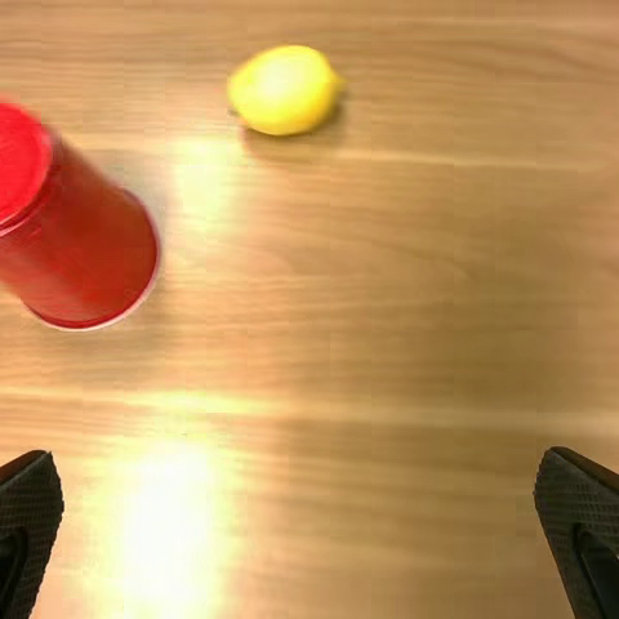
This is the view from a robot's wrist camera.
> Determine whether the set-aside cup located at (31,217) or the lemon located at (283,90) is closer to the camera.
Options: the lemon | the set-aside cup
the set-aside cup
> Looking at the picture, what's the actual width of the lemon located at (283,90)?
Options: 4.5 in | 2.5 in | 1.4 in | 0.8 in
2.5 in
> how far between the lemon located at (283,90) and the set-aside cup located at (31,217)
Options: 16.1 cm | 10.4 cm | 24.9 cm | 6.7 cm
16.1 cm
